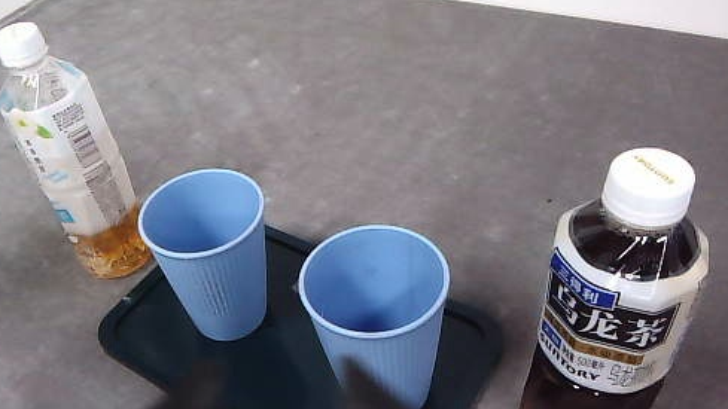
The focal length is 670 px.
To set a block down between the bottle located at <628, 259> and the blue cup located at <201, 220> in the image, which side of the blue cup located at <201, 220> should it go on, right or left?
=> right
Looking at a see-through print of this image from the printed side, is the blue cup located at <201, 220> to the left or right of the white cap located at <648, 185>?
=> left
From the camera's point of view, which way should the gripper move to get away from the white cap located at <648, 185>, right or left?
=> left
